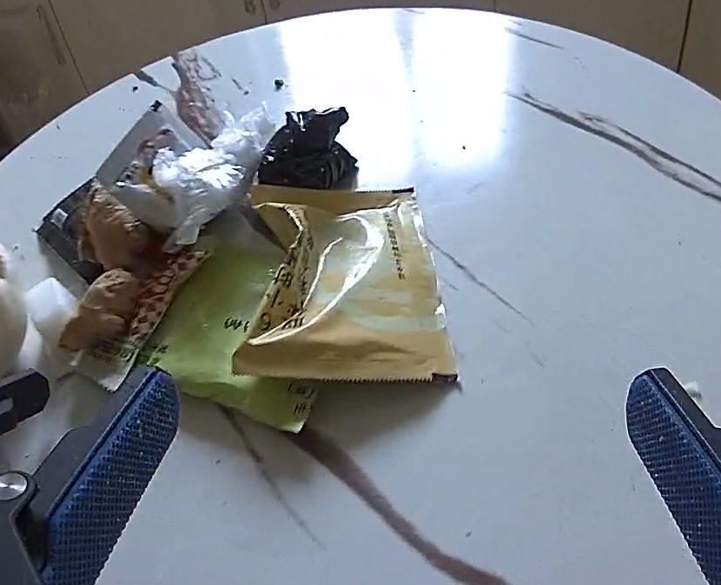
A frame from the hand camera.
> In this photo, does the yellow packet at pixel column 353, row 296 lie less than 400 millimeters from the point the shot was taken from? Return a boolean.
true
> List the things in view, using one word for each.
Table, wrappers, tissues, bag, cabinets, gripper
> What is the depth value of point column 320, row 543, in mm? A rough figure will do. Just the number.
157
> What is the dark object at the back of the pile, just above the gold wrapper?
A crumpled black plastic bag
> Between point column 337, row 303 and the round white marble table at pixel column 578, row 200, which is at greater depth?
round white marble table at pixel column 578, row 200
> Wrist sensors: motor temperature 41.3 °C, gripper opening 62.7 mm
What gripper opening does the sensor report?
62.7 mm
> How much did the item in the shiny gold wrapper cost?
I can't tell its price from the photo.
